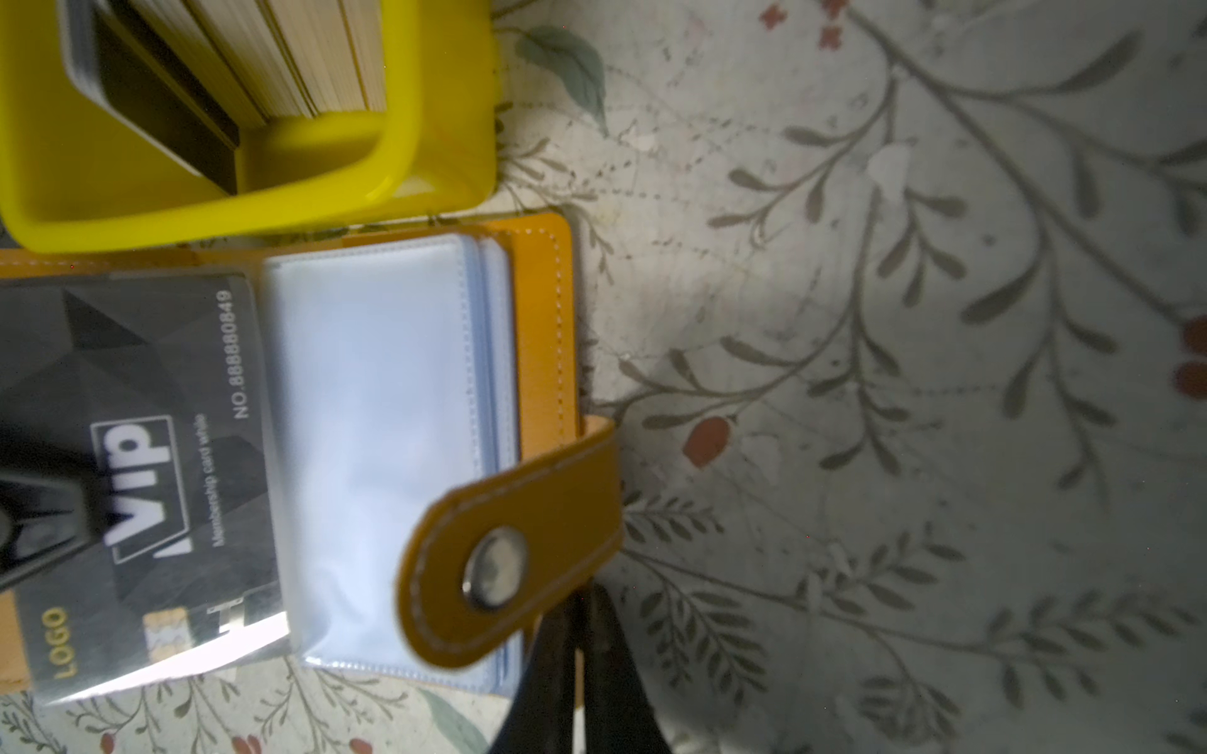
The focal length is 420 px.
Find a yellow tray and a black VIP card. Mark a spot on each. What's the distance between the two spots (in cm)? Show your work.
Yellow tray: pixel (94, 192), depth ≈ 8.9 cm
Black VIP card: pixel (132, 372), depth ≈ 9.2 cm
Difference across the image ≈ 3.6 cm
Depth difference = 9.2 − 8.9 = 0.3 cm
Distance = √(difference across the image² + depth difference²) = √(3.6² + 0.3²) = 3.6 cm
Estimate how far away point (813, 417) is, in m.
0.080
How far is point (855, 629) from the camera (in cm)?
8.1
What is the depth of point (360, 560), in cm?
10.3
